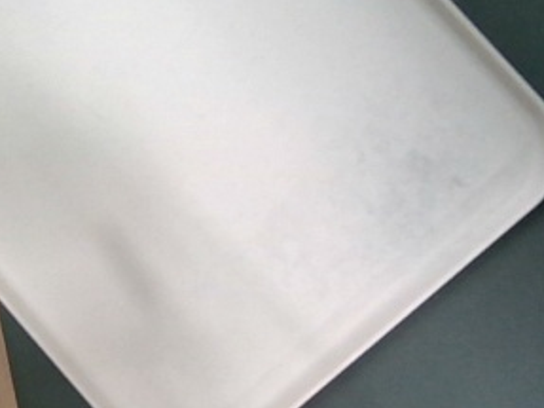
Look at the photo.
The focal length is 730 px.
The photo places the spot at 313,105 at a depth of 382 mm.
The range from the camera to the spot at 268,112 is 384 mm.
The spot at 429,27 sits 379 mm from the camera.
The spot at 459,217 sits 373 mm from the camera.
